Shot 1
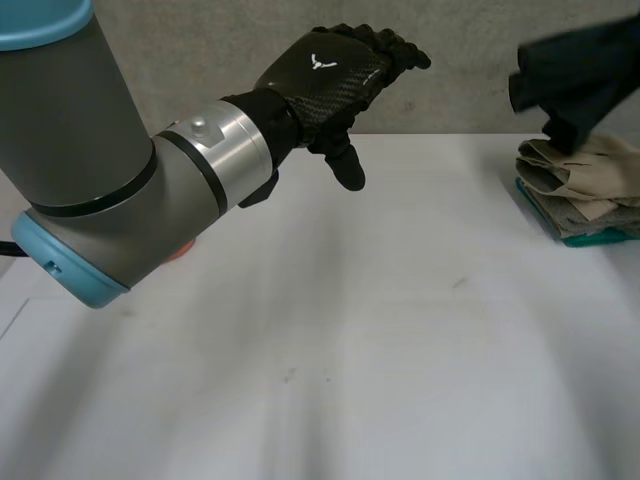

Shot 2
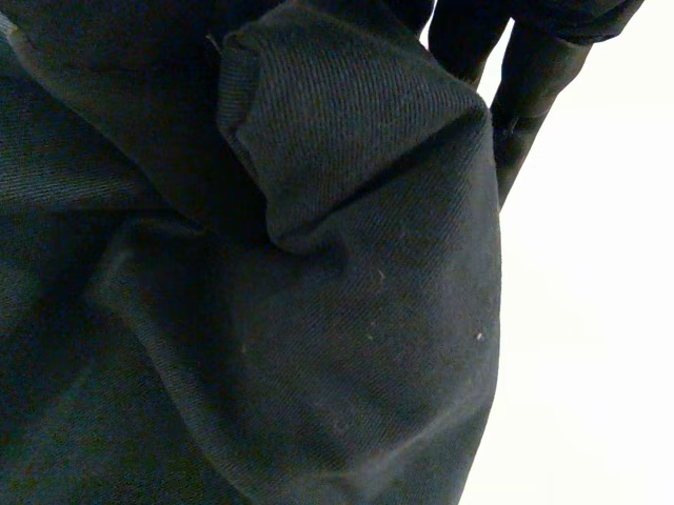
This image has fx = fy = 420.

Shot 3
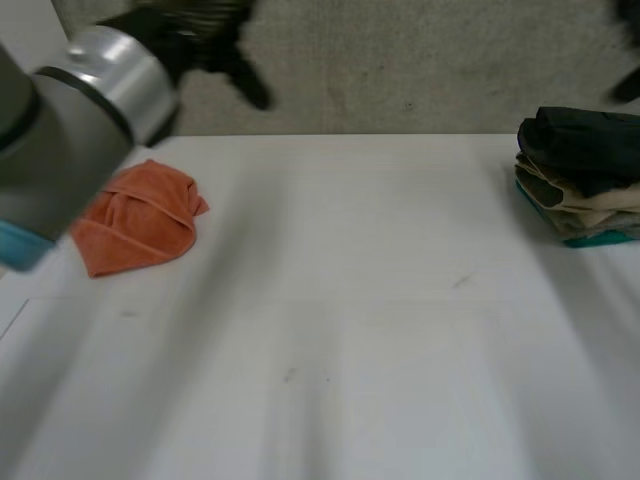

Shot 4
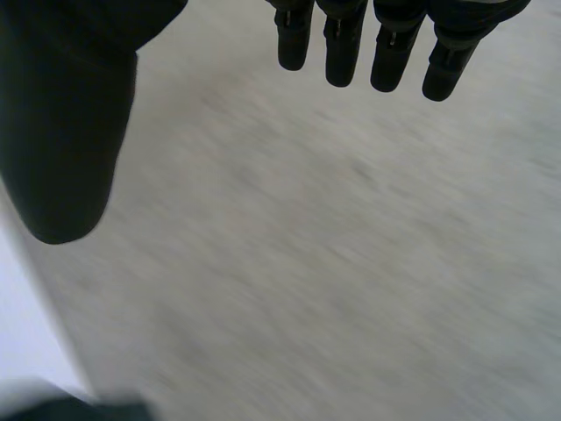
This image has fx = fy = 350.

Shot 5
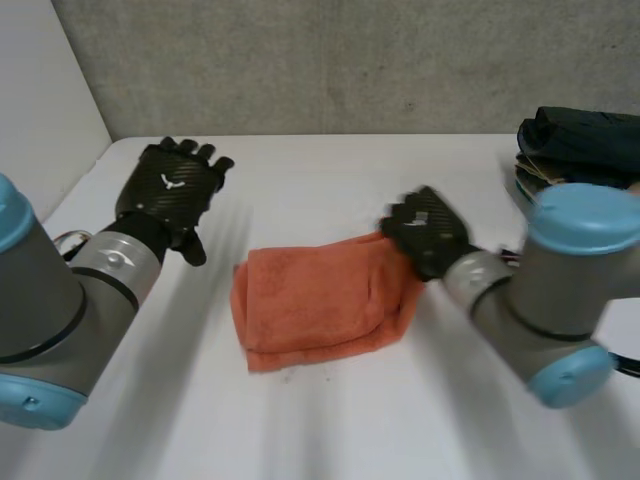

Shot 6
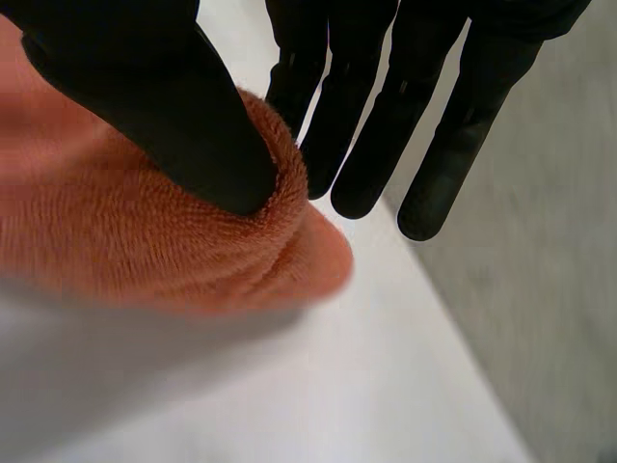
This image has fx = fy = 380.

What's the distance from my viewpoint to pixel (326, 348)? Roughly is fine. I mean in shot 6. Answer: Maybe 0.29 m.
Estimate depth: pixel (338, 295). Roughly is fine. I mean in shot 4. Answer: Depth: 0.56 m.
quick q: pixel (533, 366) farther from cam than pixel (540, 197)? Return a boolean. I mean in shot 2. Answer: false
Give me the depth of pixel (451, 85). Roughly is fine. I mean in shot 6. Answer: The depth is 0.61 m.
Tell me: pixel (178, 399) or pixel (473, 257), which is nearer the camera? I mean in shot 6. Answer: Going with pixel (178, 399).
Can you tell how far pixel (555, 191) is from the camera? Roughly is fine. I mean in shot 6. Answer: I'd say 0.53 m.
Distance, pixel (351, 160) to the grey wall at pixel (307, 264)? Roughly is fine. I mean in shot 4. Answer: Around 0.20 m.
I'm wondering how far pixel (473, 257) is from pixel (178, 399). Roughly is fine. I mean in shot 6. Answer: About 0.52 m apart.
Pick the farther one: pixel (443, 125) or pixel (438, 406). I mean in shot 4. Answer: That would be pixel (443, 125).
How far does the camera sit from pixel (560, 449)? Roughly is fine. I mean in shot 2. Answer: 0.40 m, roughly.
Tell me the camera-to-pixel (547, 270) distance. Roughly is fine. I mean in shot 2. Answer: Roughly 0.49 m.
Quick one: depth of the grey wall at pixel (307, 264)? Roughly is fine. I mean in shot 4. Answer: Roughly 0.57 m.
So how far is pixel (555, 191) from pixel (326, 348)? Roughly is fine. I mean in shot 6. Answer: Close to 0.44 m.
